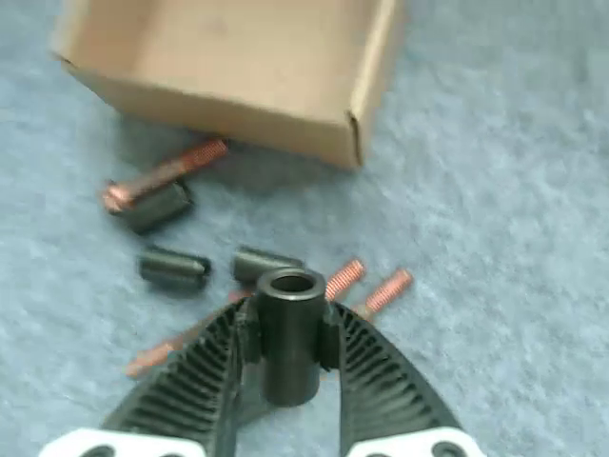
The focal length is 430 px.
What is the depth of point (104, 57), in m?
0.24
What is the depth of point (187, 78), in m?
0.25
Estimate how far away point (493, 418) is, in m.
0.20
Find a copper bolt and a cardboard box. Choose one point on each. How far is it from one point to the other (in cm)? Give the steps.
Copper bolt: pixel (119, 195), depth: about 23.3 cm
Cardboard box: pixel (286, 75), depth: about 24.6 cm
Difference in the image plane: about 11.3 cm
Depth difference = 24.6 - 23.3 = 1.3 cm
Distance = sqrt(difference in the image plane^2 + depth difference^2) = sqrt(11.3^2 + 1.3^2) = 11.4 cm
